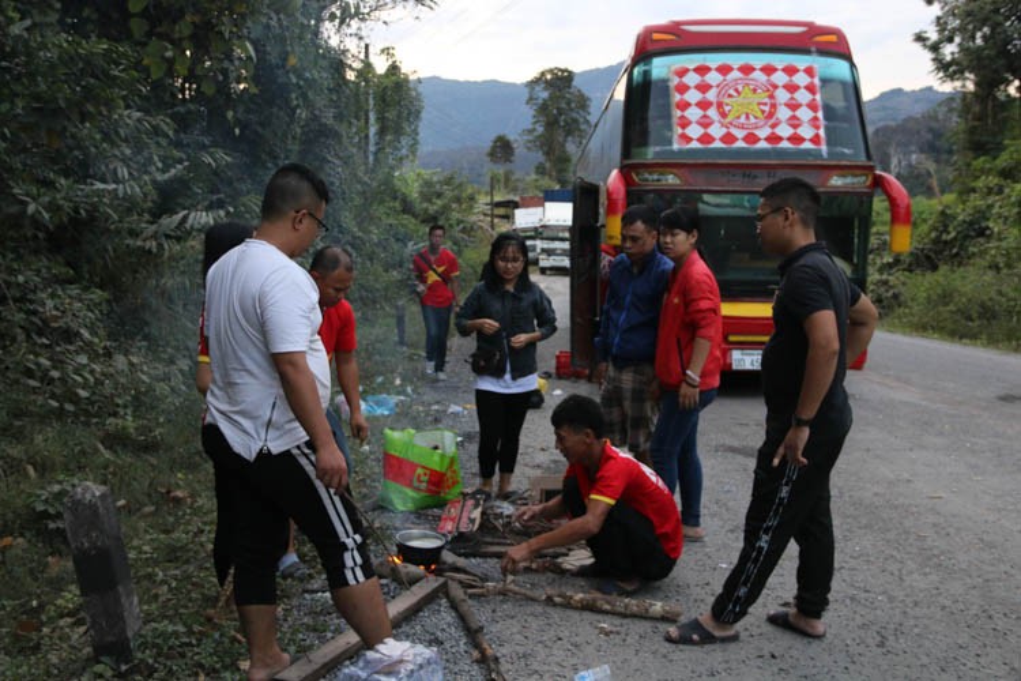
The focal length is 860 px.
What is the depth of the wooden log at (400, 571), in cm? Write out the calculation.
Endpoints: (374, 561), (419, 581)
Real size ≈ 23.7 cm
Apparent size = √((419 - 374)² + (581 - 561)²) = 49 px
Depth = focal length × real size / apparent size = 860 × 23.7 / 49 = 416.0 cm
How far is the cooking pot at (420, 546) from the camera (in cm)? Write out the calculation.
Endpoints: (395, 544), (446, 544)
Real size ≈ 25.0 cm
Apparent size = 446 - 395 = 51 px
Depth = focal length × real size / apparent size = 860 × 25.0 / 51 = 421.6 cm
